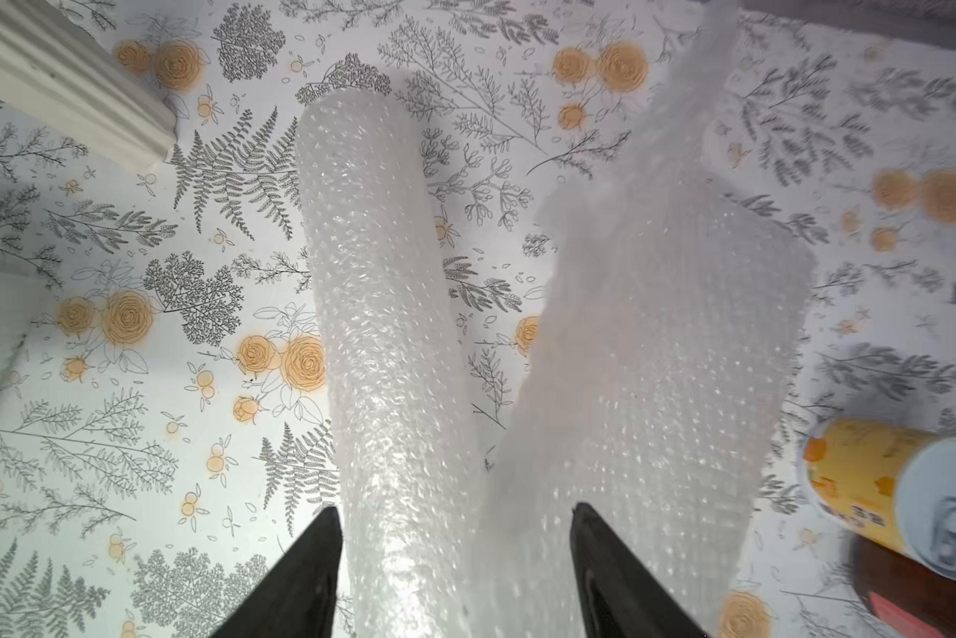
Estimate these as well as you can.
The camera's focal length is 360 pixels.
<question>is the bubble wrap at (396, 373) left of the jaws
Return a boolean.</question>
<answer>True</answer>
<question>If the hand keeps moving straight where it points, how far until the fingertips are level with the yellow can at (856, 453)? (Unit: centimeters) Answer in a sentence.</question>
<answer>The along-axis distance from the fingertips to the yellow can at (856, 453) works out to 10.8 cm.</answer>
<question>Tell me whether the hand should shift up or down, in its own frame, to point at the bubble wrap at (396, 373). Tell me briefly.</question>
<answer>Go down.</answer>
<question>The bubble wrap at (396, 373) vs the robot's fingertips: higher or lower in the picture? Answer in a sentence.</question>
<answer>The bubble wrap at (396, 373) is higher in the picture.</answer>
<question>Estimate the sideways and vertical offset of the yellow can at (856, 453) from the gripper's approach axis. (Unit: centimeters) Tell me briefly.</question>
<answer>Move the gripper 25.7 cm right and 8.4 cm down.</answer>
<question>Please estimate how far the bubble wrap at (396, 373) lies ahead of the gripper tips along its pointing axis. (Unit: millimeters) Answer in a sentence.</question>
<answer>The remaining forward travel before the fingers are even with the bubble wrap at (396, 373) is 99 mm.</answer>
